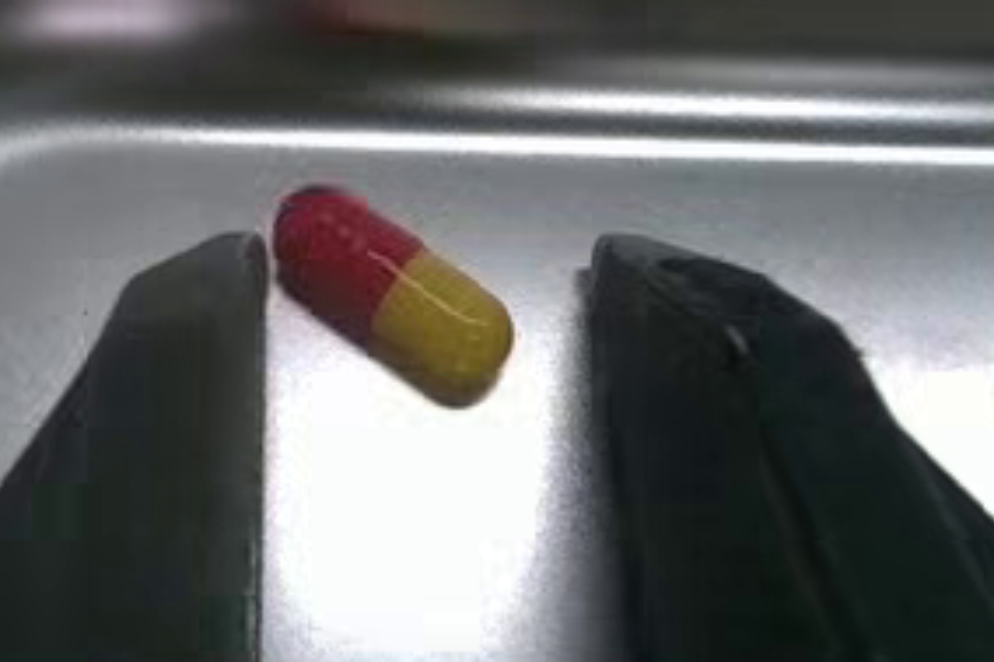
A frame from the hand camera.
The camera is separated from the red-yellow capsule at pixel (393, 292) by 97 millimetres.
